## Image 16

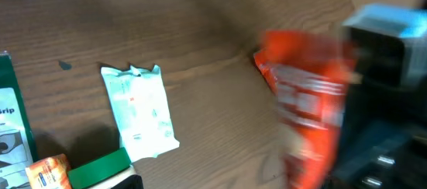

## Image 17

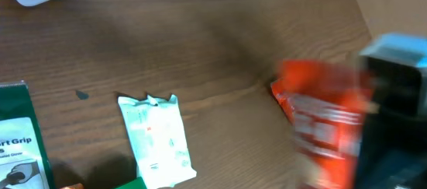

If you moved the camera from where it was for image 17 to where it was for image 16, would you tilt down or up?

down

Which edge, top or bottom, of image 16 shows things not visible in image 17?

bottom

